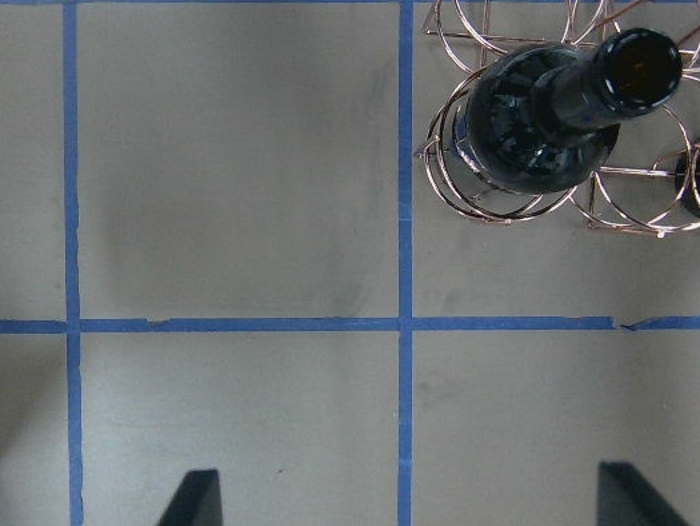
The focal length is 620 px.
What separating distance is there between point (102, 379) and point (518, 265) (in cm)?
31.8

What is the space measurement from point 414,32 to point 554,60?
0.627 ft

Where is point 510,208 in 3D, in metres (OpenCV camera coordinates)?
(0.116, -0.039, 0.445)

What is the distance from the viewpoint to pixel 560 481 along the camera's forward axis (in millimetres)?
461

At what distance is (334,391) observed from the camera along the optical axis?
459 mm

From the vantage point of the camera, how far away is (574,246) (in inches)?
17.68

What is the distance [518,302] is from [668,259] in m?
0.116

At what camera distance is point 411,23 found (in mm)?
439

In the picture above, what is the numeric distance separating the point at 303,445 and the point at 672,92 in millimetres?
354

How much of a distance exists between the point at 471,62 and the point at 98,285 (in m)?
0.317

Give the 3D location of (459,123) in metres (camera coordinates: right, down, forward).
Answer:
(0.061, -0.078, 0.342)

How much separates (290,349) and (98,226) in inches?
6.54

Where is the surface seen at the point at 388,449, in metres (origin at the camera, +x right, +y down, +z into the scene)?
(0.029, 0.138, 0.462)

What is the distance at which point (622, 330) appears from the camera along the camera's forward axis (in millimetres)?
453

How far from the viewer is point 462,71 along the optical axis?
0.441m

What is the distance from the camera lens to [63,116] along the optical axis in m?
0.447

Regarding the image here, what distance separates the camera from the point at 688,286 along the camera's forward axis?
17.72 inches

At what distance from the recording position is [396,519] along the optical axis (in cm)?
46.5
